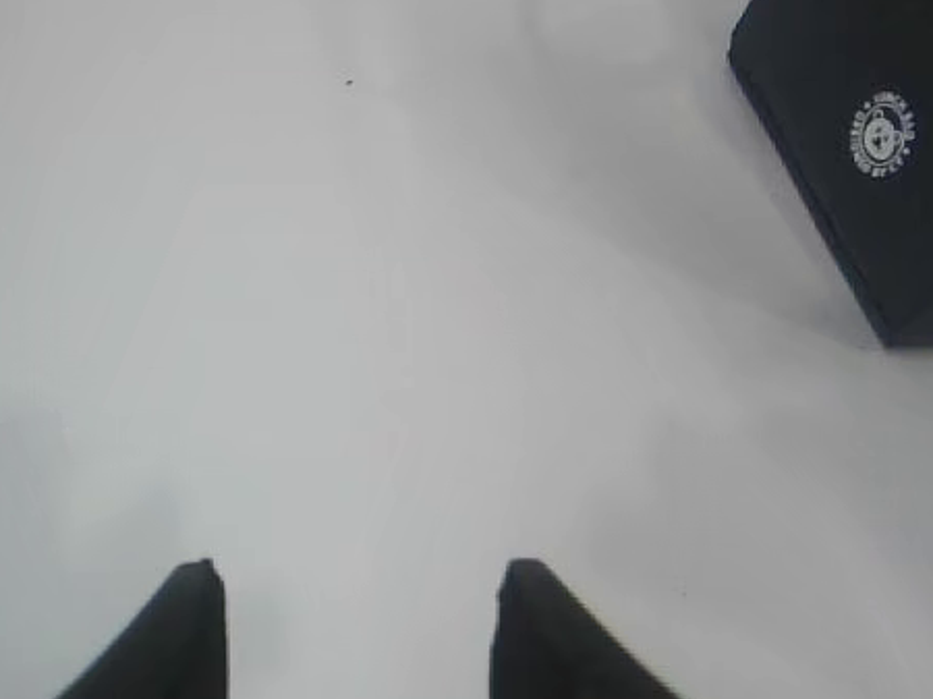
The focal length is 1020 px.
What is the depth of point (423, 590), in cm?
37.8
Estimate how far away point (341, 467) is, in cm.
41.2
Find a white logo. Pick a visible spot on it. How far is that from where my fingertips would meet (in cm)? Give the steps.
Where the fingertips would meet: at (361, 666), depth ≈ 12.0 cm
White logo: at (884, 123), depth ≈ 42.4 cm
Forward = object depth − fingertip depth = 42.4 − 12.0 = 30.4 cm
Right of the fingertips ≈ 22.2 cm
Down from the fingertips ≈ -13.5 cm
Straight-line distance = √(forward² + right² + down²) = √(30.4² + 22.2² + (-13.5)²) = 40.0 cm
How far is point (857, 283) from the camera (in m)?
0.454
